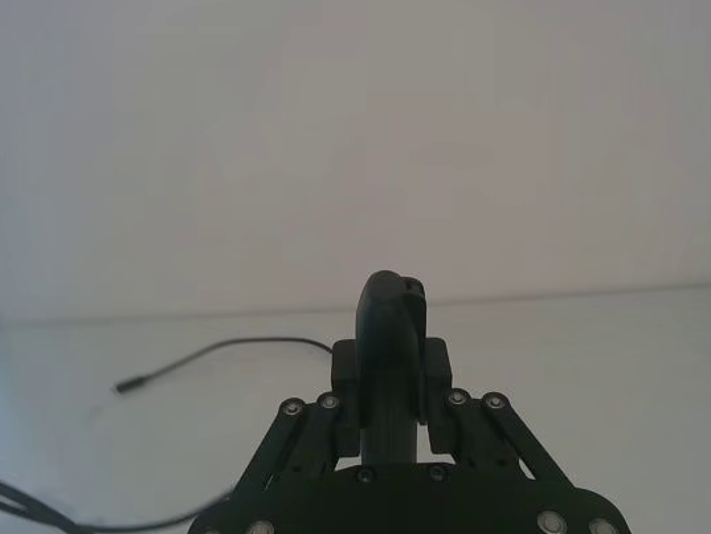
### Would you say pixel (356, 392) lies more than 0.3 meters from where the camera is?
no

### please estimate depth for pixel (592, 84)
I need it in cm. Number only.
46.9

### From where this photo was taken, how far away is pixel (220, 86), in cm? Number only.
52.6

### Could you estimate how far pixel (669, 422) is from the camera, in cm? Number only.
38.3

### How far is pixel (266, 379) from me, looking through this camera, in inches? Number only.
19.3

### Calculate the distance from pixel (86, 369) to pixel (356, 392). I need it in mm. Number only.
476

